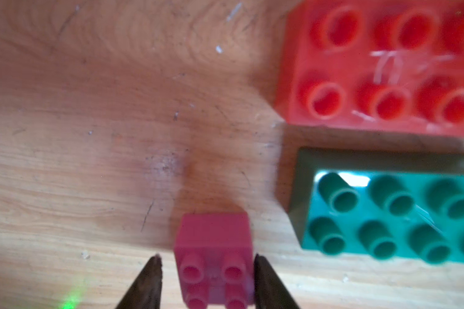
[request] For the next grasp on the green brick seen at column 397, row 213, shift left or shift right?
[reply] I'm going with right.
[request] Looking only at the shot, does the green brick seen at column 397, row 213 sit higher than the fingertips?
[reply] Yes.
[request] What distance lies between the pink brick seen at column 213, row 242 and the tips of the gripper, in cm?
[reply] About 2.0 cm from the pink brick seen at column 213, row 242.
